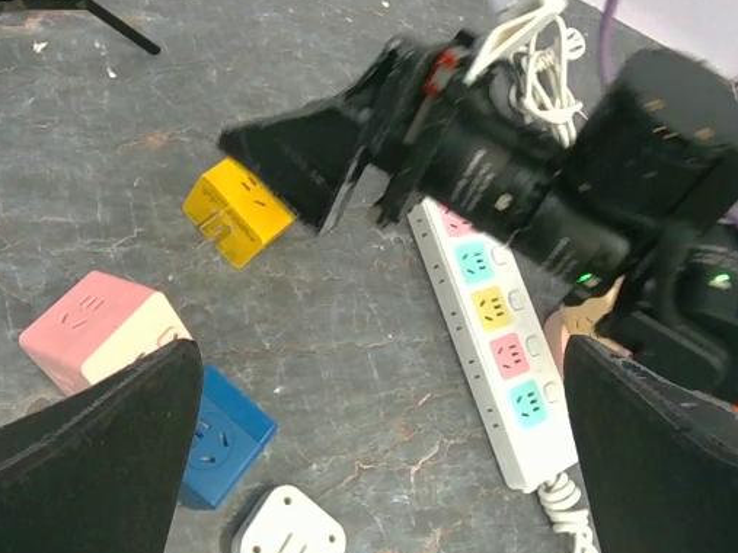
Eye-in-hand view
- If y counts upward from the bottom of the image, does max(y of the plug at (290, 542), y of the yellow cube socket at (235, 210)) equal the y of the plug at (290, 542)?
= no
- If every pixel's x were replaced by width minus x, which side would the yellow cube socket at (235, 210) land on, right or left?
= right
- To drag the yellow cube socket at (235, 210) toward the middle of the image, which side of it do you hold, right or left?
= right
